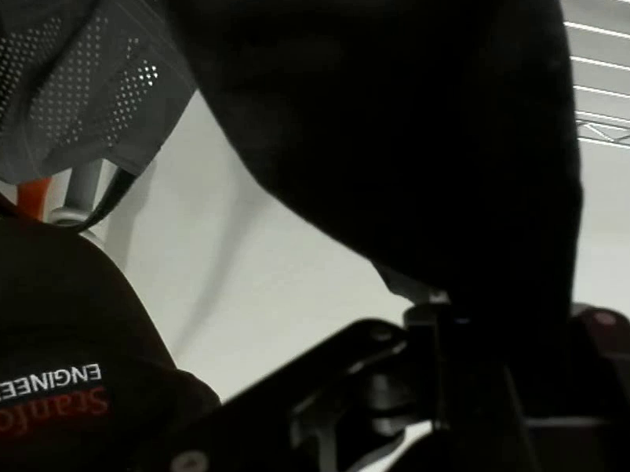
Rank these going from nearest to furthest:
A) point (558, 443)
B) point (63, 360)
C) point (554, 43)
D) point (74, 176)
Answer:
point (558, 443) → point (554, 43) → point (63, 360) → point (74, 176)

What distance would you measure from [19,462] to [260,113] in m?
0.196

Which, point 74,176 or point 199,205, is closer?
point 74,176

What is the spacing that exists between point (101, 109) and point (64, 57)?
0.104ft

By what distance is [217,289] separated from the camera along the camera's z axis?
747 mm

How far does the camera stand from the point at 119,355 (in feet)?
1.010

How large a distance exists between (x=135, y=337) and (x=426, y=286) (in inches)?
8.73

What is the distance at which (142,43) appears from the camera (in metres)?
0.324

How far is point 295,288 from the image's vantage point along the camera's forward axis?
29.40 inches

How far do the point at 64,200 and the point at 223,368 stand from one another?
261mm

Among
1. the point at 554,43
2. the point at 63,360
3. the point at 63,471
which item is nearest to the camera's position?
the point at 554,43

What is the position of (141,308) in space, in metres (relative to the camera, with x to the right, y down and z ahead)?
(-0.107, 0.045, 0.370)

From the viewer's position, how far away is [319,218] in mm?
167

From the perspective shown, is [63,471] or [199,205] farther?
[199,205]

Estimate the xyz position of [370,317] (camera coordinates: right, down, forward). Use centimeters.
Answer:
(7.2, 10.4, 73.1)

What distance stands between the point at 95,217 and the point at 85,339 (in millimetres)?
87

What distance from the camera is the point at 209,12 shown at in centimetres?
16.5

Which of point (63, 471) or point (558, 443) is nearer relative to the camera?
point (558, 443)

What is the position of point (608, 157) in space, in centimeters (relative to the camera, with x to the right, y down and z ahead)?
(44.3, -12.0, 83.5)

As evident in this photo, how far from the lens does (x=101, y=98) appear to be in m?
0.323

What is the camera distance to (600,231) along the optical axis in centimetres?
78.4

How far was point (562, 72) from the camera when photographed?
0.147 m

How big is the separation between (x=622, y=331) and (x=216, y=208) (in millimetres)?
711
